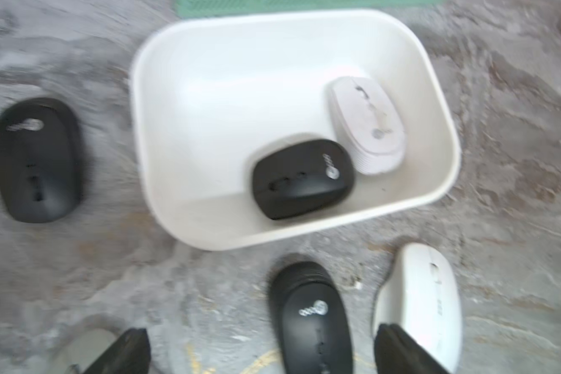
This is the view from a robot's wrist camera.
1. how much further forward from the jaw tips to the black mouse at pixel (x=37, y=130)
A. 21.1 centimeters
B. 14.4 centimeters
B
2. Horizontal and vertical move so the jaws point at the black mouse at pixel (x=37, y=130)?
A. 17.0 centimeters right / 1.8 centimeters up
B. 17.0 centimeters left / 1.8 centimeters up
B
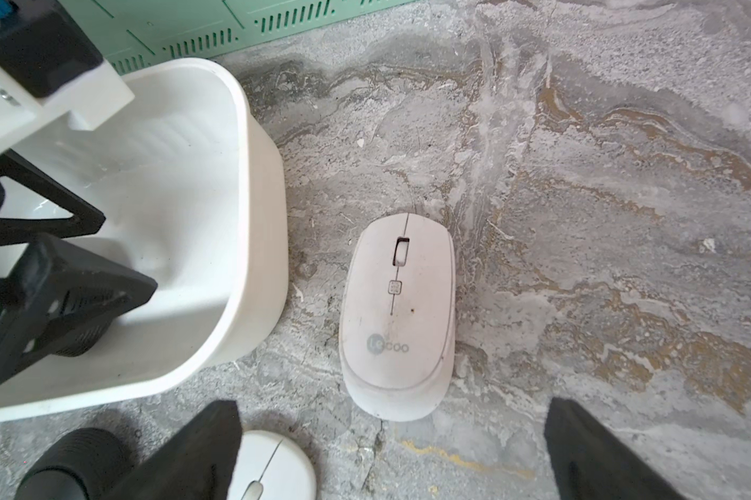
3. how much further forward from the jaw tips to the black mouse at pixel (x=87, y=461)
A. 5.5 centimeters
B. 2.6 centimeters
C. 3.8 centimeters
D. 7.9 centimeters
A
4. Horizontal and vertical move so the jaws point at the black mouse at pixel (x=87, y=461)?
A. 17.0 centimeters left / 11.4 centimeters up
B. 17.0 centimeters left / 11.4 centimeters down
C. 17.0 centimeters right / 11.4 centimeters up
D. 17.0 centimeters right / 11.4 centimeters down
B
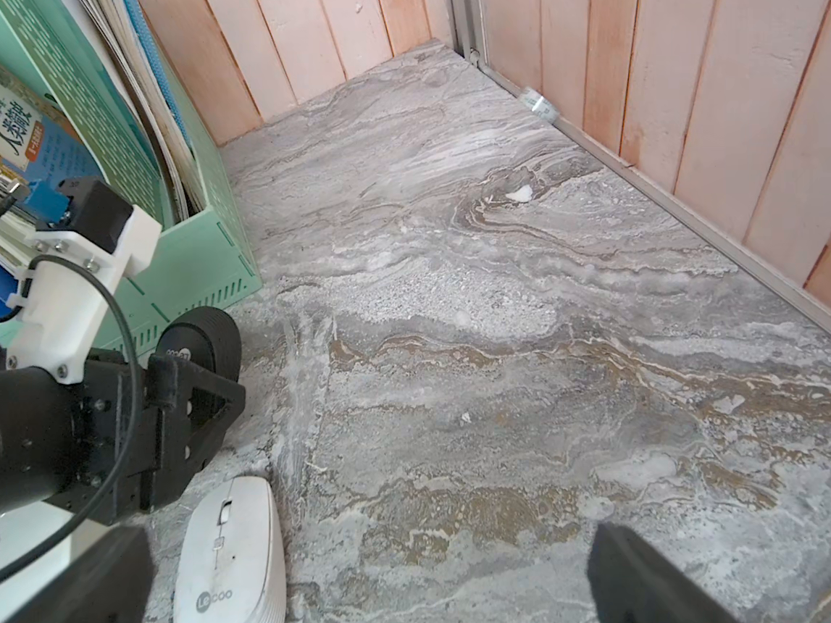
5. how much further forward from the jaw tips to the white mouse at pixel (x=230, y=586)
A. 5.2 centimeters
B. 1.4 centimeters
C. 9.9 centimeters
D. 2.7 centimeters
C
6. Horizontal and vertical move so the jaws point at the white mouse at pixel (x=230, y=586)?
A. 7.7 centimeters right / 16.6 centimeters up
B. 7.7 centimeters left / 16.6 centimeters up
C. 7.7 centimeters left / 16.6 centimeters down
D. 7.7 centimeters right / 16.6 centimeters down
C
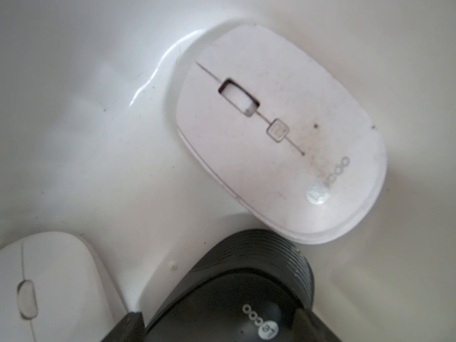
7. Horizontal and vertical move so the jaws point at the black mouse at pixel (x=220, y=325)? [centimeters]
0.1 centimeters right / 0.5 centimeters down
